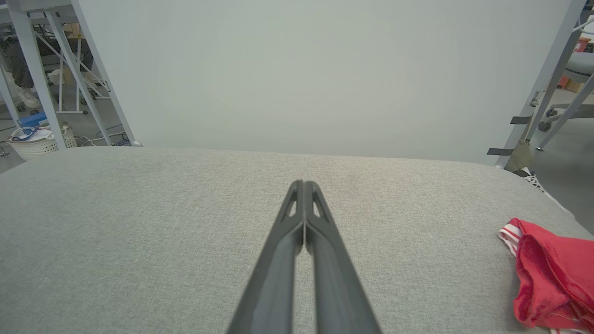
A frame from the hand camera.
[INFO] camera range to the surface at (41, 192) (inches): 14
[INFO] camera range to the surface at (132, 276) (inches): 9
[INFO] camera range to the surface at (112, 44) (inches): 25
